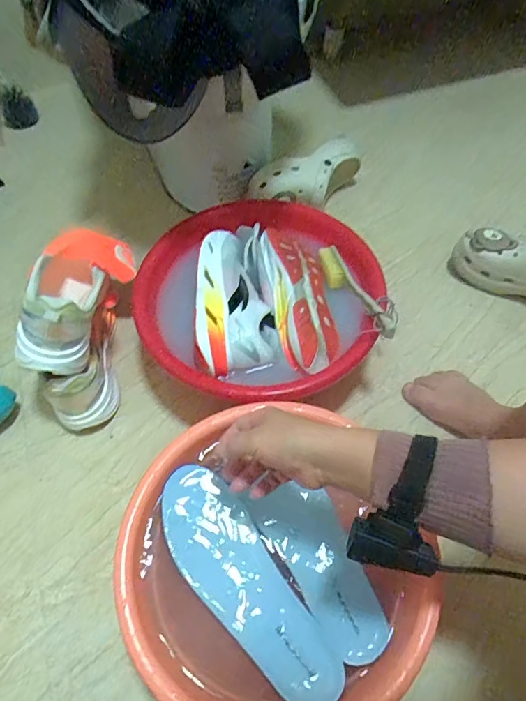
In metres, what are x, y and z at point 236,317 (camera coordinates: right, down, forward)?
(-0.037, -0.047, 0.627)

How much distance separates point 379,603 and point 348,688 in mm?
87

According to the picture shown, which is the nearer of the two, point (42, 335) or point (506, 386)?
point (42, 335)

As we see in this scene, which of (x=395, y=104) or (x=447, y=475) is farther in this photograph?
(x=395, y=104)

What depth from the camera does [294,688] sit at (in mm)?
441

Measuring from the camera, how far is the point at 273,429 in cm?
40.3

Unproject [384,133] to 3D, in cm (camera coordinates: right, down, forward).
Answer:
(31.6, -56.2, 117.4)

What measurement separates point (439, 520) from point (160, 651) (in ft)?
1.033

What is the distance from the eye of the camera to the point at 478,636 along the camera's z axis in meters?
0.531

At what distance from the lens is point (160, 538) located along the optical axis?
0.507 m

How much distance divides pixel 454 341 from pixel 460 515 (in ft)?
1.593

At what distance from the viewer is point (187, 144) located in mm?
837

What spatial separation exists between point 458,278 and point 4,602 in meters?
0.861

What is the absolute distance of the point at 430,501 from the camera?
0.349 m

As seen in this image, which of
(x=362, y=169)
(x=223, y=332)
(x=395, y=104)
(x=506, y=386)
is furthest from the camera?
(x=395, y=104)

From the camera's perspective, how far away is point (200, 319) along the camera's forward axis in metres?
0.619

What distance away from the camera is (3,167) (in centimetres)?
102.7

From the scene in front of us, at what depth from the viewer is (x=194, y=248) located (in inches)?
29.50

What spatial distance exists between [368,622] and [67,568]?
1.284 feet

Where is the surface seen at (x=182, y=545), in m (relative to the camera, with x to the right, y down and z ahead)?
(-0.093, 0.224, 0.509)

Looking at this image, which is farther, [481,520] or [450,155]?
[450,155]

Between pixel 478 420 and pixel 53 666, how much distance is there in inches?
25.03

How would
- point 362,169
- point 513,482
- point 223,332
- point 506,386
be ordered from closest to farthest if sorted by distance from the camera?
1. point 513,482
2. point 223,332
3. point 506,386
4. point 362,169
